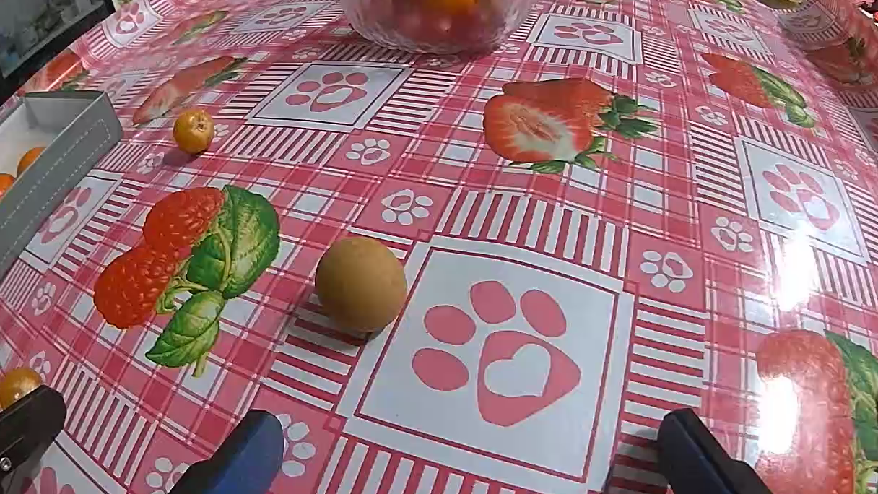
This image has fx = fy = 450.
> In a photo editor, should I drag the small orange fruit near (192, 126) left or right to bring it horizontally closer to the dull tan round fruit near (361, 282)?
right
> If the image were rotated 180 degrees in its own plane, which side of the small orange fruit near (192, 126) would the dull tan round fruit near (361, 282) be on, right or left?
left
